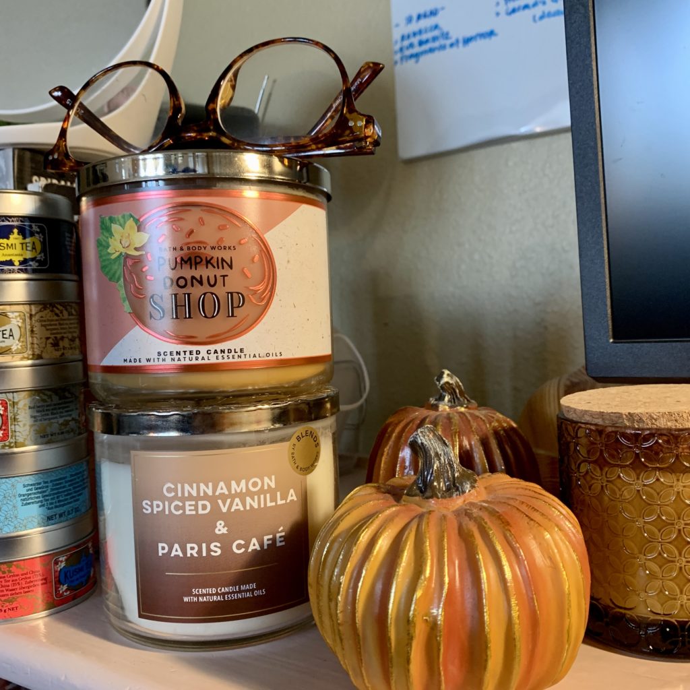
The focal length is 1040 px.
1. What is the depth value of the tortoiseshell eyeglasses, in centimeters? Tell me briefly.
45.9 centimetres, roughly.
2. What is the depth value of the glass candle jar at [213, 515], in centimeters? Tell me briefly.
39.9 centimetres, roughly.
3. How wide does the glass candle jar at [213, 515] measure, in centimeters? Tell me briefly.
10.9 centimetres wide.
